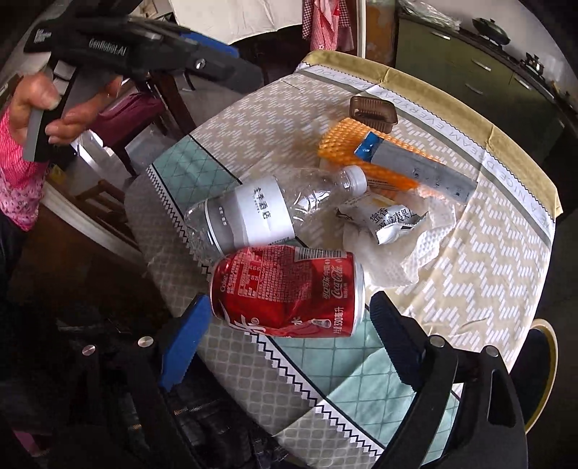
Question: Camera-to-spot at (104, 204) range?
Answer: 79.8 centimeters

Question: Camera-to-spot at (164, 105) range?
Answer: 115.1 centimeters

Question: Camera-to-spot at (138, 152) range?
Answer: 160.6 centimeters

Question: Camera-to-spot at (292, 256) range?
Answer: 16.7 centimeters

